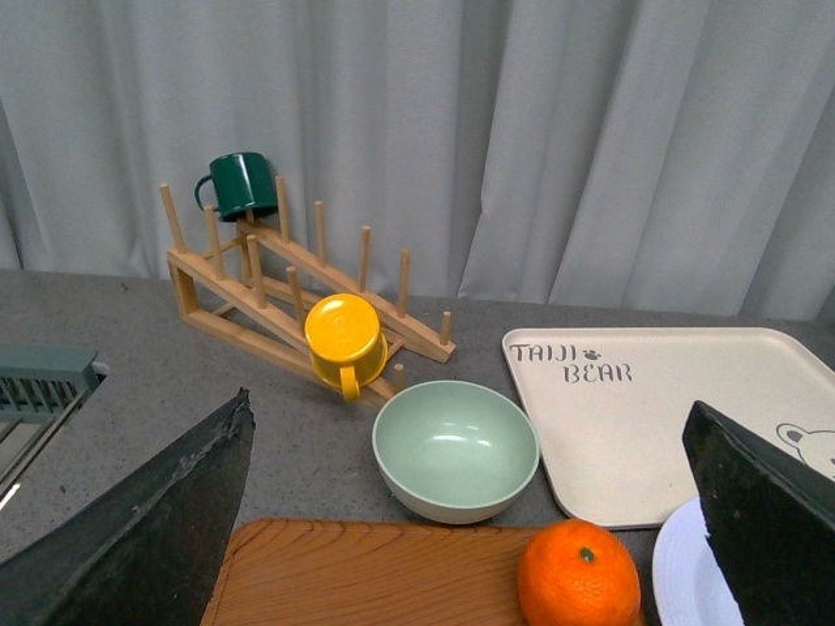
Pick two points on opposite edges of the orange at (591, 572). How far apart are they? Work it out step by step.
Actual size ~ 7.3 cm
Edge pixels: (517, 572), (637, 572)
Size in pixels = 637 - 517 = 120 px
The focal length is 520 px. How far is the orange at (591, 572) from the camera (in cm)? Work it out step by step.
Distance from the camera = focal length * actual size / size in pixels = 520 * 7.3 / 120 = 31.6 cm
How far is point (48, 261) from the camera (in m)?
0.714
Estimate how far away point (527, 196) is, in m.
0.633
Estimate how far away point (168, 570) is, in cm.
7.2
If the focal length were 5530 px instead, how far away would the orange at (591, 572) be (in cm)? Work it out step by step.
Distance from the camera = focal length * actual size / size in pixels = 5530 * 7.3 / 120 = 336.4 cm
